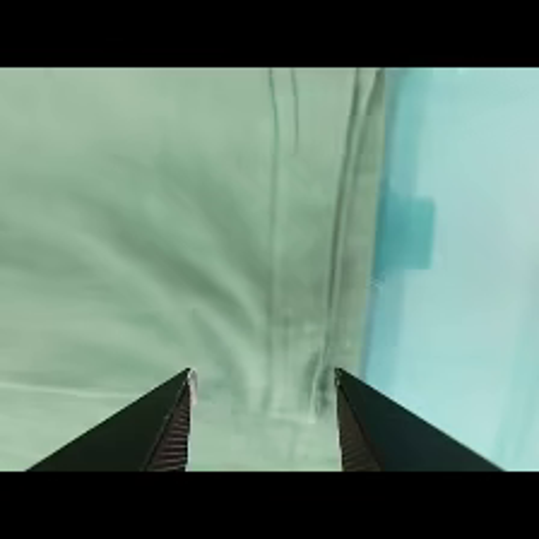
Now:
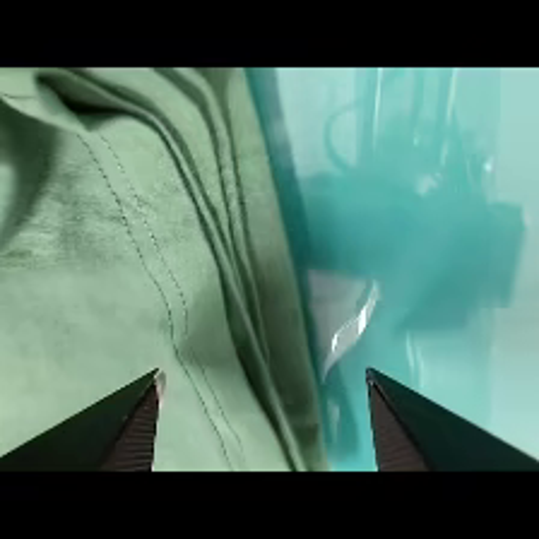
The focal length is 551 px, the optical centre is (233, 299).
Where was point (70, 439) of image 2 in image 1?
on the gripper
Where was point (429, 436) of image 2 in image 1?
on the gripper
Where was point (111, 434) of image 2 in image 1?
on the gripper
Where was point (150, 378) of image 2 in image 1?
on the gripper
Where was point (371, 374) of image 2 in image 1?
on the gripper
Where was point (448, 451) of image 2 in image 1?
on the gripper
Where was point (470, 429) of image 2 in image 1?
on the gripper
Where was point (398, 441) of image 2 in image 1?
on the gripper
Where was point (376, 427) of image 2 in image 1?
on the gripper
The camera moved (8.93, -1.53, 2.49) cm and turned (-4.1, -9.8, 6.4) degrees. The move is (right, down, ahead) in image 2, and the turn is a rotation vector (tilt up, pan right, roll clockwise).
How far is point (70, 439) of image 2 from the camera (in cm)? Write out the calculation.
Same point in image 1: it moves with the camera, so can't triangulate
Depth ~ 11.8 cm
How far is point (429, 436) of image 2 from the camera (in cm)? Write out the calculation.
Same point in image 1: it moves with the camera, so can't triangulate
Depth ~ 12.0 cm
